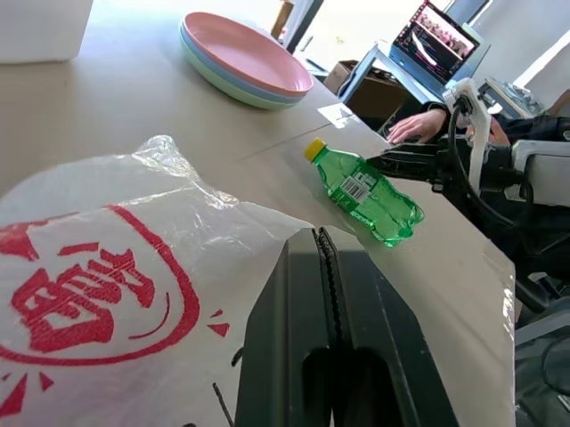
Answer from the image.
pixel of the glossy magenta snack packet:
no glossy magenta snack packet visible
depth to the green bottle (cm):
39.8
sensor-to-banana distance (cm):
not found
